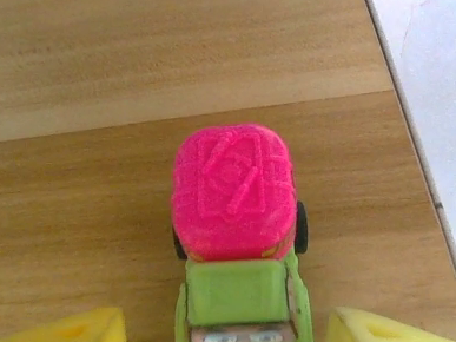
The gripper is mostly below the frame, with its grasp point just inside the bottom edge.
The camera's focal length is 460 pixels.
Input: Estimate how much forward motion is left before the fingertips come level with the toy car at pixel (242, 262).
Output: 0.5 centimeters.
